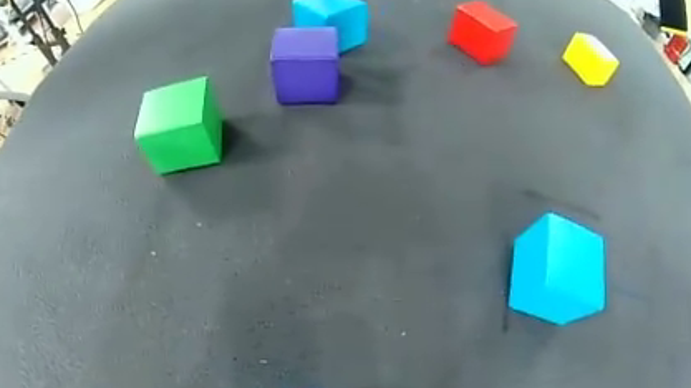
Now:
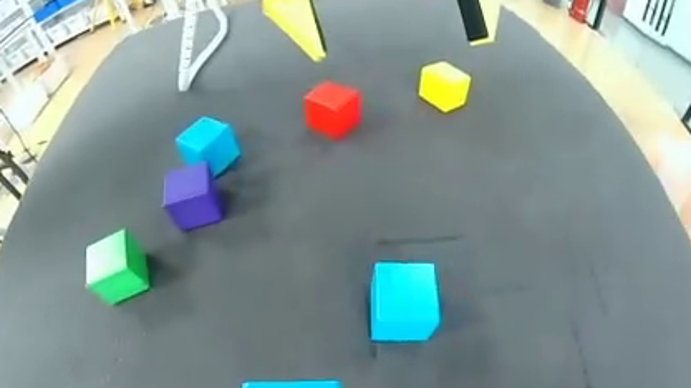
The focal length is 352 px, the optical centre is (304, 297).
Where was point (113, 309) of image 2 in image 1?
[161, 179]
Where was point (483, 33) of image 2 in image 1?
[680, 28]
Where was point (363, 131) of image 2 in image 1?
[508, 69]
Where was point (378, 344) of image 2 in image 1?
[512, 313]
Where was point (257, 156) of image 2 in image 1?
[382, 52]
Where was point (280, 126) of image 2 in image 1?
[415, 31]
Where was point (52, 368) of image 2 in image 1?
[56, 247]
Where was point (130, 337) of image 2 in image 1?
[176, 221]
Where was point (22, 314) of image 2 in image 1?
[35, 174]
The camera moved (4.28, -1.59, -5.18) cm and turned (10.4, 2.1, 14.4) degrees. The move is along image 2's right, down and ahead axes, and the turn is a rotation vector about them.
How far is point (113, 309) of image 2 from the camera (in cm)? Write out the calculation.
Match in image 1: (161, 179)
Lens distortion: too large to triangulate
Depth ≈ 20.3 cm
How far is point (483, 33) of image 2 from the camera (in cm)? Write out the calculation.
Match in image 1: (680, 28)
Lens distortion: too large to triangulate
Depth ≈ 12.4 cm
